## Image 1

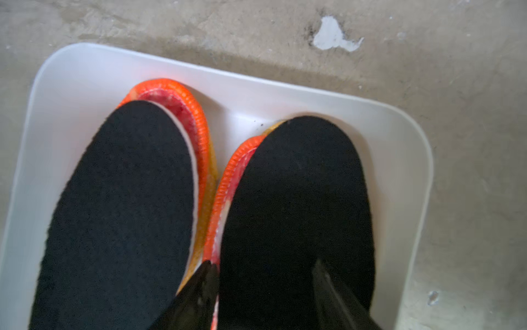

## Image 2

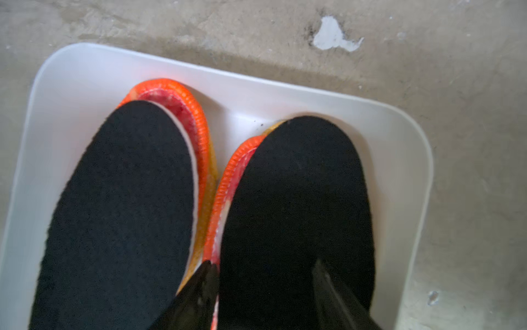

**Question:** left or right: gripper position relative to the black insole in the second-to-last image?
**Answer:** Right.

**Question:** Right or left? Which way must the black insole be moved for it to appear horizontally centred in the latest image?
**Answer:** Right.

